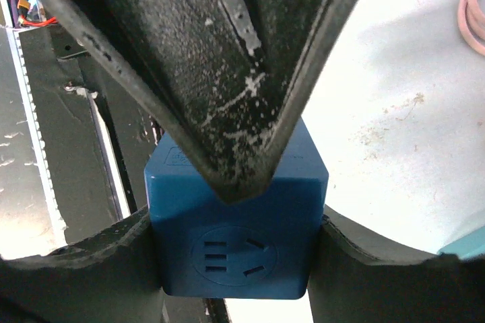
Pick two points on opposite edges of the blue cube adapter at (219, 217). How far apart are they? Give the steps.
Actual size ≈ 5.6 cm
Edges: (152, 225), (323, 206)
Size in pixels = sqrt((323 - 152)^2 + (225 - 206)^2) = 172 px
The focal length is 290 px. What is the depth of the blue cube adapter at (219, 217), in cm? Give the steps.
Distance = focal length * actual size / size in pixels = 290 * 5.6 / 172 = 9.4 cm
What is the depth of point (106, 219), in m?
0.30
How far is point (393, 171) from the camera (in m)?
0.31
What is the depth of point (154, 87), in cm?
5.5
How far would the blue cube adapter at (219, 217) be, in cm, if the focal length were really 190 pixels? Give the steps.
Distance = focal length * actual size / size in pixels = 190 * 5.6 / 172 = 6.2 cm
